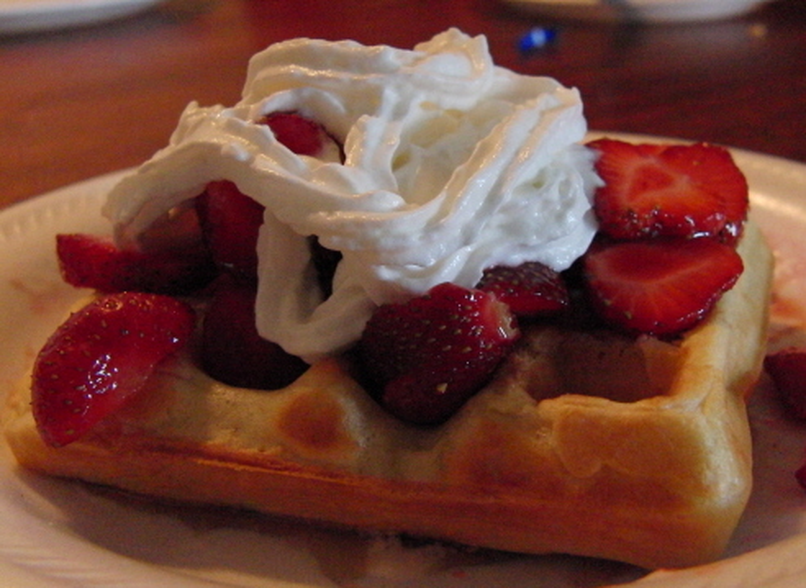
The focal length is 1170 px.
[request] What distance separates the strawberry near x=104, y=361 from the camera? Give it in inches.
[reply] 7.9
[request] Find the distance between the sliced strawberry near x=434, y=351 and the camera. Give it in inches.
[reply] 7.6
[request] Based on this photo, what's the distance between the whipped cream swirl near x=390, y=187 and the strawberry near x=104, y=361? Give it in inches.
[reply] 2.3
[request] how far away is the whipped cream swirl near x=390, y=187 from the camera in this shot
Give it in inches.
[reply] 8.0
[request] Tell me how far into the scene the surface at x=382, y=87 sits, measured from the camera. Give it in inches.
[reply] 8.5
[request] What's the distance to the surface at x=728, y=207 from the camera position? Give it in inches.
[reply] 9.0
[request] the depth at the surface at x=385, y=118? Give it in inches.
[reply] 8.4
